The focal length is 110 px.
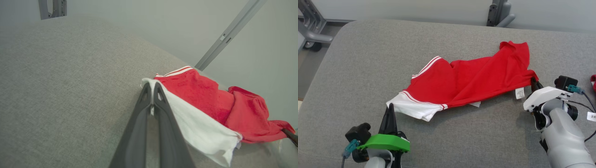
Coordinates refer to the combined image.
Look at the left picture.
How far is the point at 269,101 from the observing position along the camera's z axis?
0.79 m

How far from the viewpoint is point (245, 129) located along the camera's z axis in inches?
9.29

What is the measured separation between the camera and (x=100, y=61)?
234mm

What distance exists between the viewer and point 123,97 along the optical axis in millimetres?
197

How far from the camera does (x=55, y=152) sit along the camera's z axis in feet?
0.40

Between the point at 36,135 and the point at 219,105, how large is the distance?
32.5 cm

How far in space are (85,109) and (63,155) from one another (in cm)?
5.7

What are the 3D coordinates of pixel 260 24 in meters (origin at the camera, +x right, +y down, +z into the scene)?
(0.590, -0.294, 0.566)

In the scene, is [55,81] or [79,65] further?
[79,65]

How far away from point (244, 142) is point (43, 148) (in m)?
0.36

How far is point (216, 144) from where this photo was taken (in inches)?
4.88

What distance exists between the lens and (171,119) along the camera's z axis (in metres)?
0.07

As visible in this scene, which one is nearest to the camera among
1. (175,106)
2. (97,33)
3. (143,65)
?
(175,106)

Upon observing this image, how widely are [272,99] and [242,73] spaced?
0.34 metres

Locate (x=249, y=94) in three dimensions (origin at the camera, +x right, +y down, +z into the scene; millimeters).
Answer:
(321, 46, 352)

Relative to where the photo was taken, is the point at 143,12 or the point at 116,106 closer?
the point at 116,106

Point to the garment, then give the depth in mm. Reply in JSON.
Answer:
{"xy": [198, 93], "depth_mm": 241}

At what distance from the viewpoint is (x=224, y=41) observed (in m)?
0.66
